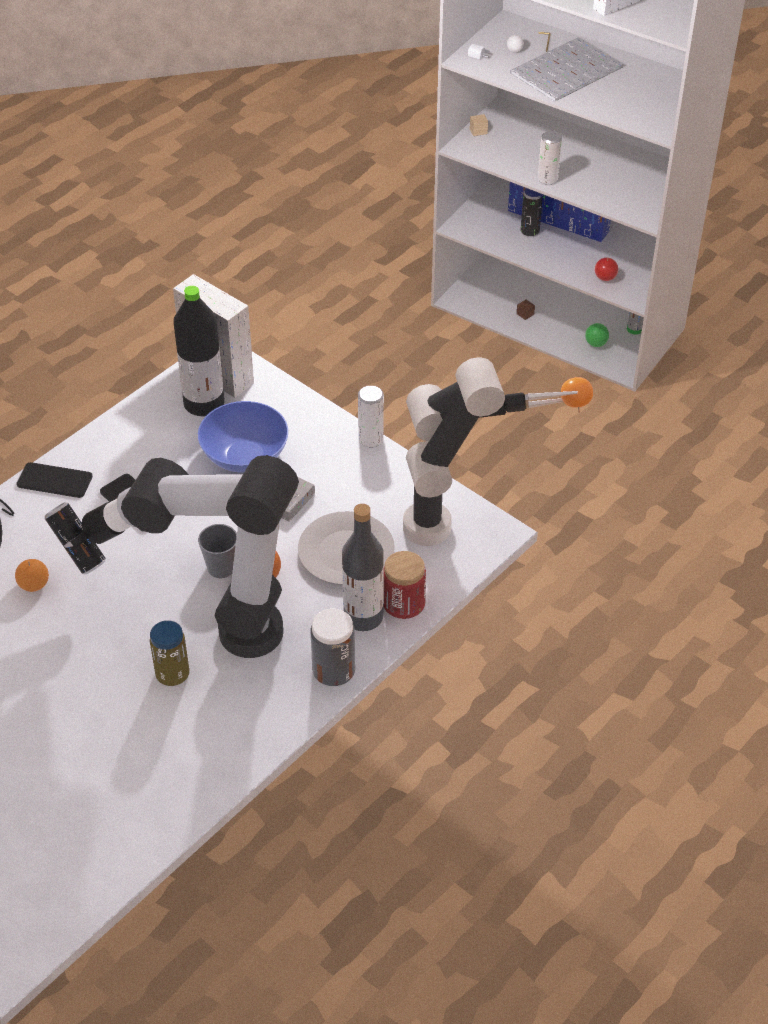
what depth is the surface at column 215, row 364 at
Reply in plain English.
The depth is 3.39m.
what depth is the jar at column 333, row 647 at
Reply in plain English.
The depth is 2.91m.
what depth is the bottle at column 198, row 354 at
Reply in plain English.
The depth is 3.34m.
